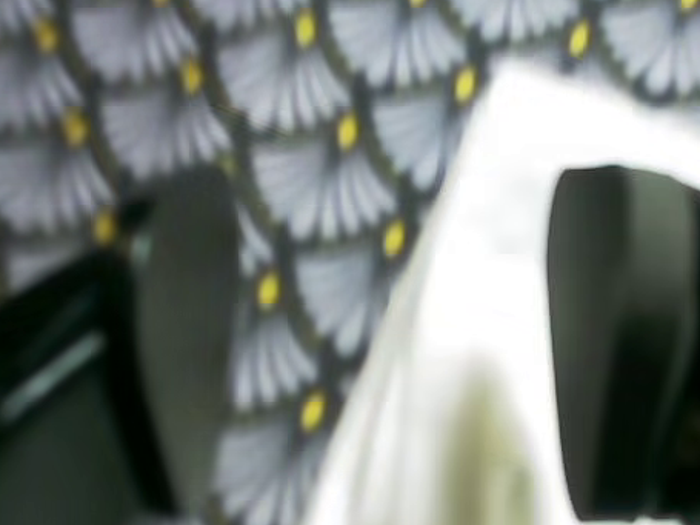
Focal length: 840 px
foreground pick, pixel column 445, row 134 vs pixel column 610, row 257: pixel column 610, row 257
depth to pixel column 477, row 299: 17.3 centimetres
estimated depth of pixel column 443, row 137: 18.4 centimetres
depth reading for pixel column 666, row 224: 8.5 centimetres
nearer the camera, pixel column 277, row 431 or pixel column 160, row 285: pixel column 160, row 285
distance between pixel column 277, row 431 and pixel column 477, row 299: 4.9 centimetres
